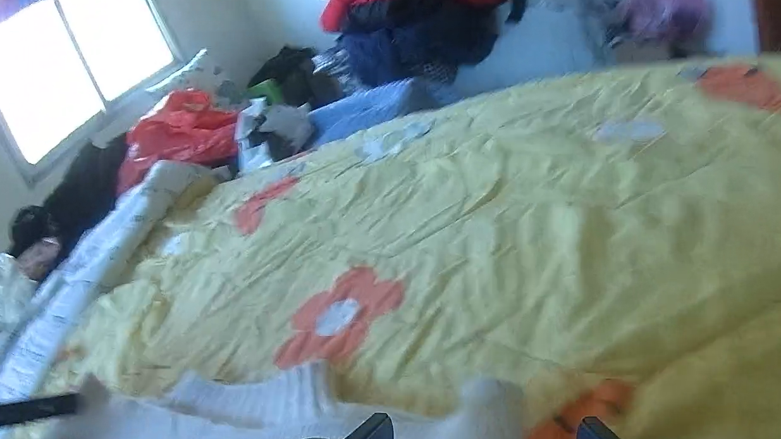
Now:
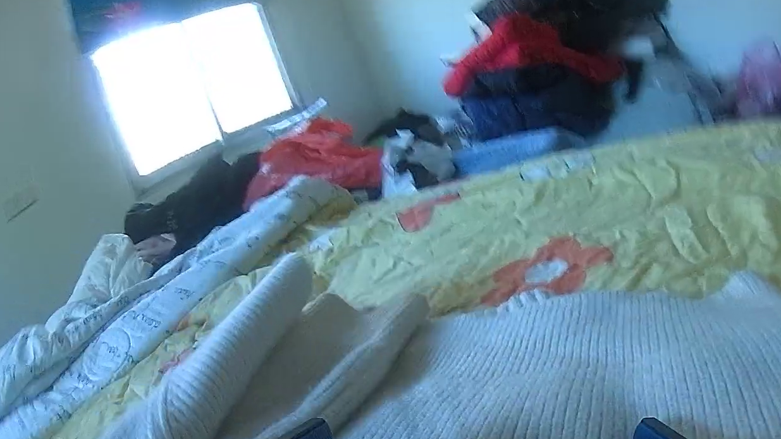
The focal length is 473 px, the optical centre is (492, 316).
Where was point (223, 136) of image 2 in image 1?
[105, 105]
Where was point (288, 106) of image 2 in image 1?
[169, 61]
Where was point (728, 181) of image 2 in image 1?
[556, 174]
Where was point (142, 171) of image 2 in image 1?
[30, 159]
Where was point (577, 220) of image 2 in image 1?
[387, 229]
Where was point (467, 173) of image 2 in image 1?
[320, 136]
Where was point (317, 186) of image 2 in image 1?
[174, 174]
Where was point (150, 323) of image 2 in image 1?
[35, 358]
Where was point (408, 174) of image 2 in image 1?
[262, 145]
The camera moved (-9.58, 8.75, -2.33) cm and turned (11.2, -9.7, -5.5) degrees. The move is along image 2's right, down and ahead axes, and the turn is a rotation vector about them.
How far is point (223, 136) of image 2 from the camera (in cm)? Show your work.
Same point in image 1: (105, 105)
Lens distortion: too large to triangulate
Estimated depth ~ 199.0 cm
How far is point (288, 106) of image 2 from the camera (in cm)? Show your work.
Same point in image 1: (169, 61)
Lens distortion: too large to triangulate
Estimated depth ~ 229.4 cm
